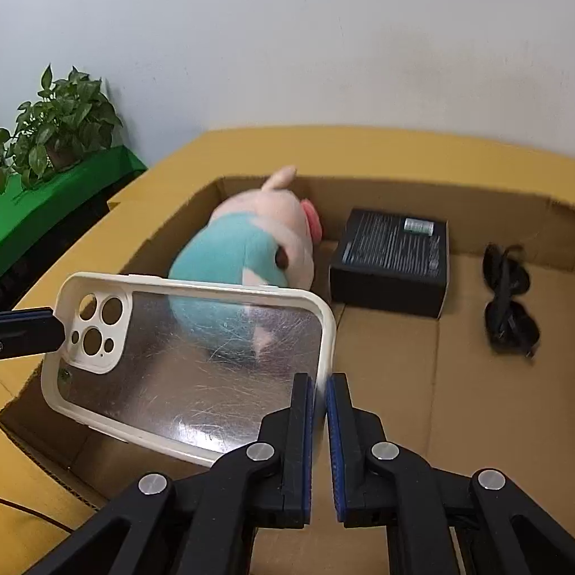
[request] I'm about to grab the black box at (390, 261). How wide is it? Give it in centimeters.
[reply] about 10.0 centimeters
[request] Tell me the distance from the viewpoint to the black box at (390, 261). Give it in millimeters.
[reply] about 290 millimeters
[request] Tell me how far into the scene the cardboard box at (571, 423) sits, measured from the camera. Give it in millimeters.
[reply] about 200 millimeters
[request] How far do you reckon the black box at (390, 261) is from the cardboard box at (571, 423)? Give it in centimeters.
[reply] about 20.8 centimeters
